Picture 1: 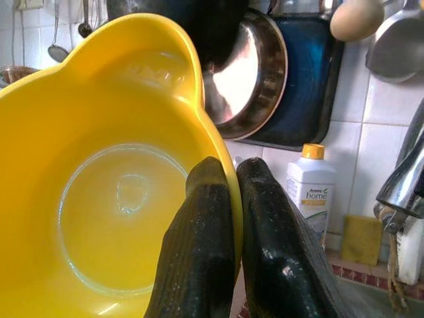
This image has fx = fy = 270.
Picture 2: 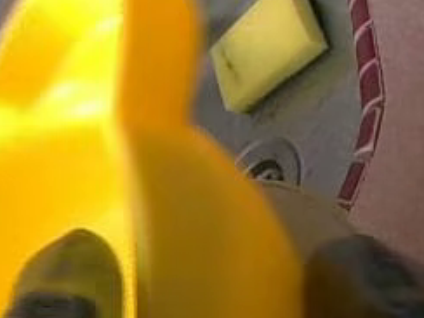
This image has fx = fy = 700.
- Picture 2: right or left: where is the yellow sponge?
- right
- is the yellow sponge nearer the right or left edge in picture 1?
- right
